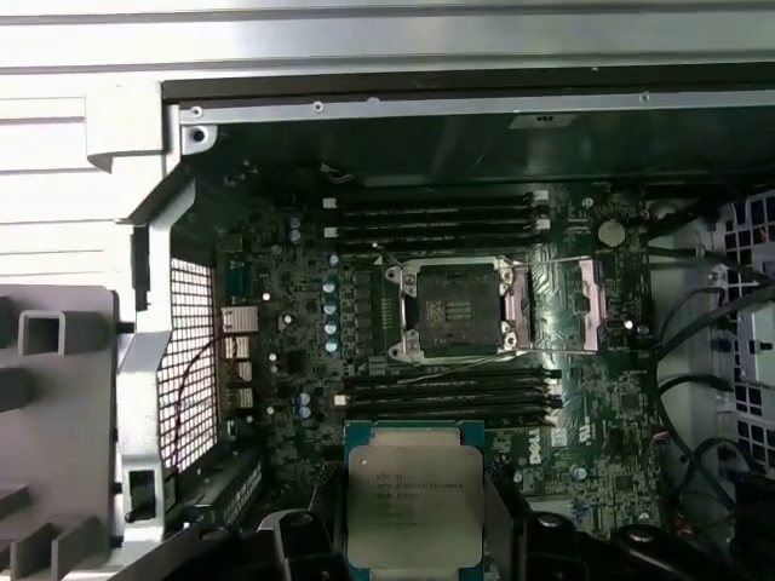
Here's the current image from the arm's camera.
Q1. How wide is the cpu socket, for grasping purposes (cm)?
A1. 9 centimetres

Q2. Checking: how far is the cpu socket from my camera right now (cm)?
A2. 34 centimetres

